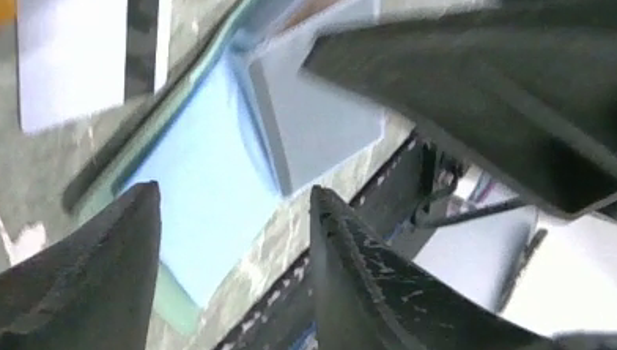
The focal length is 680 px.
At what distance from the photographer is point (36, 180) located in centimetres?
18.9

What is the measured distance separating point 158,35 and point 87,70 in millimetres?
28

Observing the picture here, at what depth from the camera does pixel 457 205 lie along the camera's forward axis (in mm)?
529

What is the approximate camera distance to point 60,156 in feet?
0.632

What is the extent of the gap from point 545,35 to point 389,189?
0.287m

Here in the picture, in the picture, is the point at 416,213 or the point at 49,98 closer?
the point at 49,98

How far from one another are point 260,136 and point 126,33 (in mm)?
82

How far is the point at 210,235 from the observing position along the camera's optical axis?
265 mm

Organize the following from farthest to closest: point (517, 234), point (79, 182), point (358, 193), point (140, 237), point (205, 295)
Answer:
1. point (517, 234)
2. point (358, 193)
3. point (205, 295)
4. point (79, 182)
5. point (140, 237)

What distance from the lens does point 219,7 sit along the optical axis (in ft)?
0.738

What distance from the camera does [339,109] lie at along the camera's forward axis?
277 mm

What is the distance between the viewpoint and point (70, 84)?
0.605ft

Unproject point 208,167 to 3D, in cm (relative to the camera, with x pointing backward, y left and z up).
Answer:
(-24.4, 3.6, 0.3)

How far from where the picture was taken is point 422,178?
47.0cm

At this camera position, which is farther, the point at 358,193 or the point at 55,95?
the point at 358,193

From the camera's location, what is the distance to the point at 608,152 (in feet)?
0.546

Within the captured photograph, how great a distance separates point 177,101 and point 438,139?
0.089 m

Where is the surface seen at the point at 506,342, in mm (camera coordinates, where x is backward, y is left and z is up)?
(-74, -20, -17)

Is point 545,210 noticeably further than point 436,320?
Yes

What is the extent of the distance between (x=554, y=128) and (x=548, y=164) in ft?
0.038

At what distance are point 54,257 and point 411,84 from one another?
0.299ft

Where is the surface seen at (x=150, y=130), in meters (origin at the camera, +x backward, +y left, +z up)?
(-0.213, 0.050, 0.014)

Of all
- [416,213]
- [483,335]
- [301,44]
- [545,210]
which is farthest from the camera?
[416,213]
